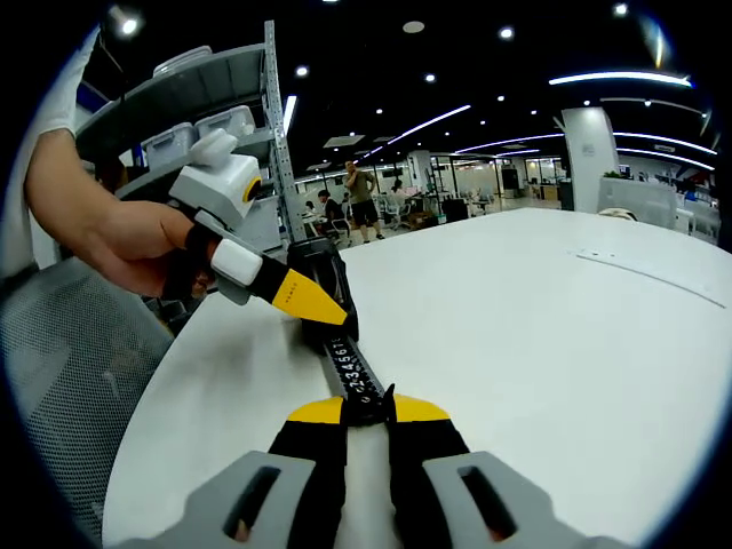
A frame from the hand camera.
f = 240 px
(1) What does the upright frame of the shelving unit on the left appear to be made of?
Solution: Perforated metal
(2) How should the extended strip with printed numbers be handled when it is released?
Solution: It should be guided back slowly, with fingers kept clear of its edges, so that it does not snap back.
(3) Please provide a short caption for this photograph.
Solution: Two grippers handling a tape measure at a white table
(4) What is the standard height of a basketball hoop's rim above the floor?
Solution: The rim of a standard basketball hoop is 10 feet, or about 3.05 metres, above the floor.
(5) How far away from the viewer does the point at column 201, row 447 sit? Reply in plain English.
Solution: The camera is separated from the point at column 201, row 447 by 3.9 inches.
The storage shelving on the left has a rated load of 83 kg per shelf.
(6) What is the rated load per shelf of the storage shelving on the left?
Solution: The rated load is 83 kg per shelf.
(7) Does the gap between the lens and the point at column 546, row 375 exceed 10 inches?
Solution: no
